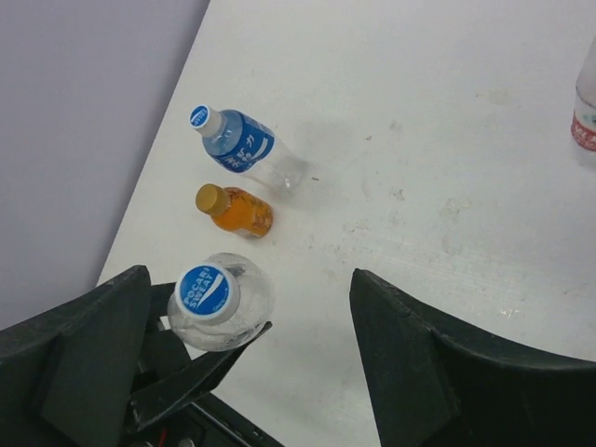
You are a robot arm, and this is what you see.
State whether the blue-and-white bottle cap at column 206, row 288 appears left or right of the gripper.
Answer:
Left
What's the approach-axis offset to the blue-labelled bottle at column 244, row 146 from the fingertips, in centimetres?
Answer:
30.0 centimetres
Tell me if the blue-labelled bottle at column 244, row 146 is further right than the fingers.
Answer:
No
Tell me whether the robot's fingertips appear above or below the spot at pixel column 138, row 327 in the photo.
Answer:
Above
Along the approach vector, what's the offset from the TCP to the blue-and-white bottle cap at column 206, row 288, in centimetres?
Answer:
2.9 centimetres
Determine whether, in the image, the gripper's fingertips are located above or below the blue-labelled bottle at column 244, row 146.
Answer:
Below
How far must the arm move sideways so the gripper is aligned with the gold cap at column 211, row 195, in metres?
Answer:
Left by 0.056 metres
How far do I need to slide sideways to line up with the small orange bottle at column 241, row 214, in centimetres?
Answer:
Left by 1.7 centimetres
